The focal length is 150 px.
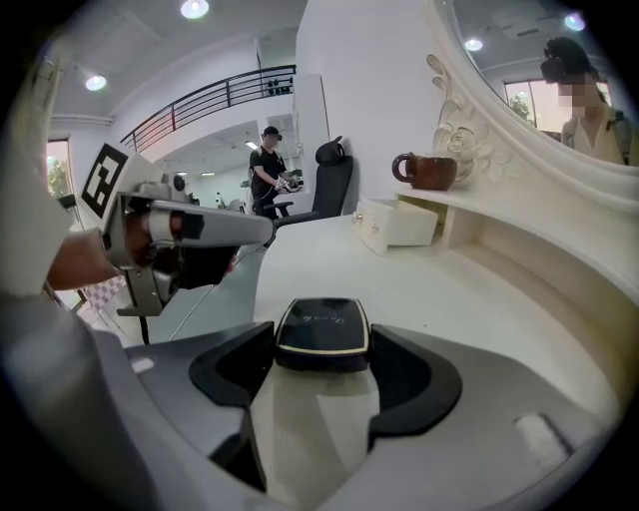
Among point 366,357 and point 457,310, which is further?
point 457,310

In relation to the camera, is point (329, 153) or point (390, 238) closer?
point (390, 238)

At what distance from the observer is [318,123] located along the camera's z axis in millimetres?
1134

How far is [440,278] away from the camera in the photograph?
0.164m

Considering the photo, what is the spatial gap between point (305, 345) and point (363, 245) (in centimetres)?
22.0

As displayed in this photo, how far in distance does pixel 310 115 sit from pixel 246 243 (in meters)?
1.562

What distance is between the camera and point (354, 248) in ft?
0.876

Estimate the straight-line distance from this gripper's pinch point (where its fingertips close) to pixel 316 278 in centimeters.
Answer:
9.8

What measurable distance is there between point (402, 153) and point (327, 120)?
1143 millimetres

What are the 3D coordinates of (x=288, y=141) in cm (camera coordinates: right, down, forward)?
(-86.2, -268.8, 318.0)

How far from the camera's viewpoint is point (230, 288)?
4.789ft

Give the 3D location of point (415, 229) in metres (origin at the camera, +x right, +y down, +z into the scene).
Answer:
(0.151, -0.035, 0.222)

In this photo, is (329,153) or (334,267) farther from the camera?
(329,153)

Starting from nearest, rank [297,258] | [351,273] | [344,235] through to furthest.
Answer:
[351,273], [297,258], [344,235]

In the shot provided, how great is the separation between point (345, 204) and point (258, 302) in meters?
1.079

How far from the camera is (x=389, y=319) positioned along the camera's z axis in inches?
5.12

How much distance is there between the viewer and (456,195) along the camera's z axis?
0.200m

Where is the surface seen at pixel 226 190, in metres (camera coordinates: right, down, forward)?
(-2.728, -1.699, 3.647)

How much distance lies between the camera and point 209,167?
329.8 cm

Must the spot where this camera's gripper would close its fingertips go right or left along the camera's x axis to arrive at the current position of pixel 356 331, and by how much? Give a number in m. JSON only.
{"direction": "right", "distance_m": 0.029}

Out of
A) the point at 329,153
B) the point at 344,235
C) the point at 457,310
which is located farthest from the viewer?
the point at 329,153

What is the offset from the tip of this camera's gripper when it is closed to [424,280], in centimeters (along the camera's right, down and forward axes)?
(13.5, -1.5, 6.0)

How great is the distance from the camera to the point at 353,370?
7.7 cm

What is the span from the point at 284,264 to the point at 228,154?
471.2 centimetres

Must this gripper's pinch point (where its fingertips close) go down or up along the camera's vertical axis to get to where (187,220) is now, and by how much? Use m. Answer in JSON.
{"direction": "up", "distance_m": 0.076}

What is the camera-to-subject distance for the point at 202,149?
8.995 feet

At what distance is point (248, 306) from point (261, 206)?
1023 mm
